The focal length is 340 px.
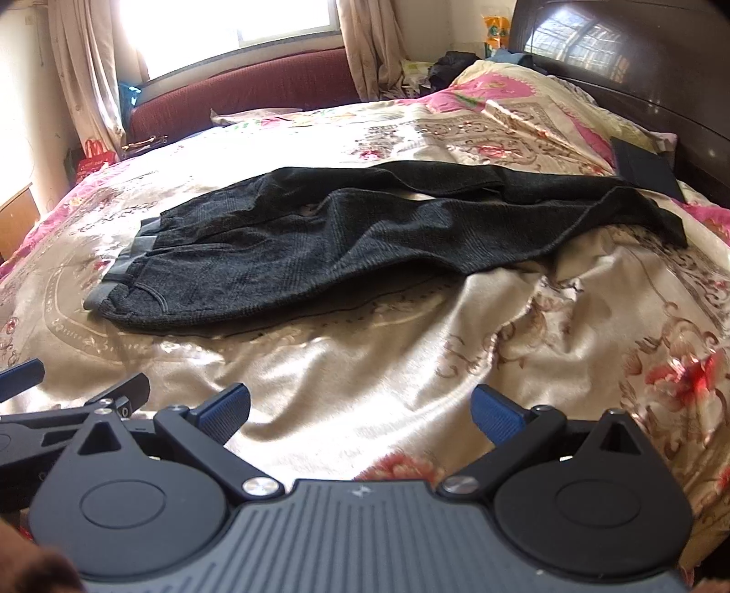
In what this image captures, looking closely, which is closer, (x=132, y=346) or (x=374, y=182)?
(x=132, y=346)

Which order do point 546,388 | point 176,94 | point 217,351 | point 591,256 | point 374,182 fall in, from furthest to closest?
point 176,94 > point 374,182 > point 591,256 > point 217,351 > point 546,388

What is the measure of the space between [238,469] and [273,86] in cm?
228.7

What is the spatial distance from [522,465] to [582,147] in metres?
0.719

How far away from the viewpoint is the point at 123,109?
1621mm

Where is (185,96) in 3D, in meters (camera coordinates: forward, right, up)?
(1.677, -1.144, 1.382)

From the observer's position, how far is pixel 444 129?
71.3 centimetres

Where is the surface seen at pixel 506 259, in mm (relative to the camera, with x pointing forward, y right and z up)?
(315, 144, 48)

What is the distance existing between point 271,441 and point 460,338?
0.513ft

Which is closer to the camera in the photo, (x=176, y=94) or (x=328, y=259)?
(x=328, y=259)

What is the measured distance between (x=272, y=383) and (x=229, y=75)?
2.249 meters

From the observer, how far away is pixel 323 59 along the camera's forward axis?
171.3 centimetres

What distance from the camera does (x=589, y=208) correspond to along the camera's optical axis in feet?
1.106

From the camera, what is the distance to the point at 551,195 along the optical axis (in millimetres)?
424

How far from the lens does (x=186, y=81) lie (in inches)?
67.34

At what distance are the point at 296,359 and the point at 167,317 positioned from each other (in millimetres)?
143

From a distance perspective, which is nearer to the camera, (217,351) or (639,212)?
(217,351)

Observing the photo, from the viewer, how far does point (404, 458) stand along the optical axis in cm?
16.7

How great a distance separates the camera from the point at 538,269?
318mm

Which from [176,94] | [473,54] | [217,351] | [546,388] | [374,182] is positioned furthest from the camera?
[176,94]

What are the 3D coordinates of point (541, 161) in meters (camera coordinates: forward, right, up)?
(0.539, 0.345, 0.280)

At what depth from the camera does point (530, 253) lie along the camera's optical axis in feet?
1.057

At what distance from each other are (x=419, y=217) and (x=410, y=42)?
2135mm
